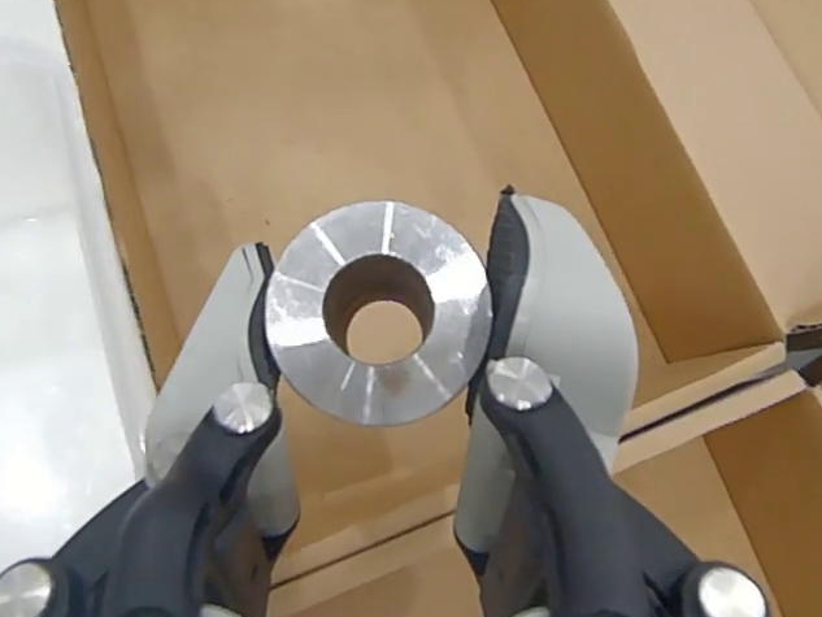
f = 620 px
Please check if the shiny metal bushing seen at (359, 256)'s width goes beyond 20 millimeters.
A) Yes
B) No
A
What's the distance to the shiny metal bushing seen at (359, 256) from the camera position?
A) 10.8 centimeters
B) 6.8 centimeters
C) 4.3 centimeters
A
